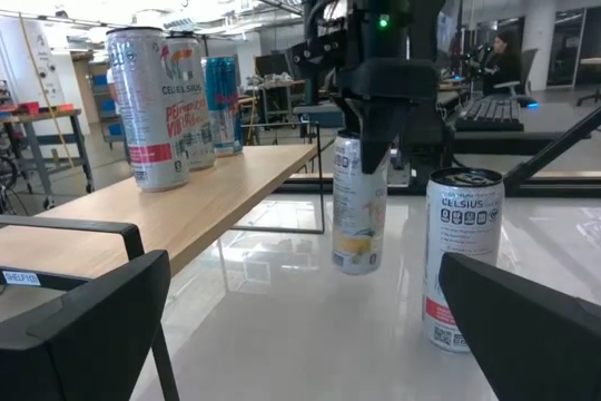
For the white can at pixel (148,95) to get to the near-edge can at pixel (357,187), it must be dragged across the image to the right.
Decreasing the gripper's distance from the blue can at pixel (219,66) requires a lateral move to the left.
The way the white can at pixel (148,95) must go, vertically in the frame, to land at the near-edge can at pixel (357,187) is down.
Looking at the image, the near-edge can at pixel (357,187) is positioned relative to the blue can at pixel (219,66) in this vertical direction: down.
